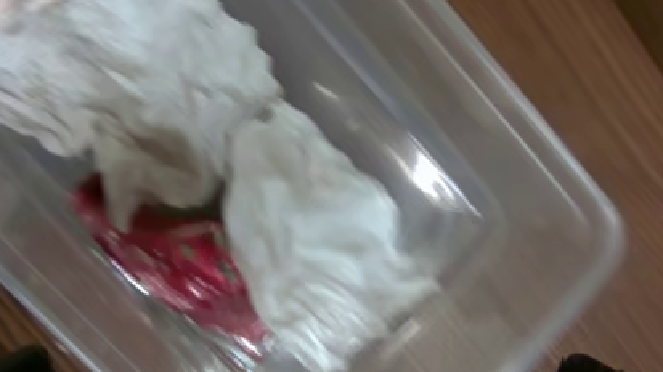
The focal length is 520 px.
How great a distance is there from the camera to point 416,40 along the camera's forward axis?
0.305 metres

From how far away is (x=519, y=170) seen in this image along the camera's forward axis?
1.037 feet

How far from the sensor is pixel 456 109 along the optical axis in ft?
1.012

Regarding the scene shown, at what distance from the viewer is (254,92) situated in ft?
0.892

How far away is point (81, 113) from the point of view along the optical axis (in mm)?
257

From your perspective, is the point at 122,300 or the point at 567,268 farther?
the point at 567,268

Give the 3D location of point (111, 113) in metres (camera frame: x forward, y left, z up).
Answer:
(0.259, 0.112, 0.037)

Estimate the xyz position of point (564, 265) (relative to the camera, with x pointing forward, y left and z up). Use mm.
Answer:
(322, -141, -48)

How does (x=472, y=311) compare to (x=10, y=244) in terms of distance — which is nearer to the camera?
(x=10, y=244)

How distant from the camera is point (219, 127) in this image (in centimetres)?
27.1

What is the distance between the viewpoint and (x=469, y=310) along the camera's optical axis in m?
0.311

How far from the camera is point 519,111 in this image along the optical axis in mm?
316

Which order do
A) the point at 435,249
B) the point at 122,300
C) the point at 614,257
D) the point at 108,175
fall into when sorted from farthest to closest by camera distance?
the point at 614,257 > the point at 435,249 > the point at 122,300 > the point at 108,175

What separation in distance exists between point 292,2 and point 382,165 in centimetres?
10.5

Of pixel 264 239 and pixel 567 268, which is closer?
pixel 264 239

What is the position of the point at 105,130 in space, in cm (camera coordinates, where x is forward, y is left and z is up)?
(25.7, 11.4, 2.8)

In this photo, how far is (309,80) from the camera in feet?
0.967

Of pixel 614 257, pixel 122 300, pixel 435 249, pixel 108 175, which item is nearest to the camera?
pixel 108 175

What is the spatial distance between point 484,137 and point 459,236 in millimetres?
60

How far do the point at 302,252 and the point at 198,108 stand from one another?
92 millimetres

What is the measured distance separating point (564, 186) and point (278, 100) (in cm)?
18.0

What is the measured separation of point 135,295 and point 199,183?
74 mm

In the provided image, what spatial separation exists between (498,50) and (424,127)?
0.067 metres
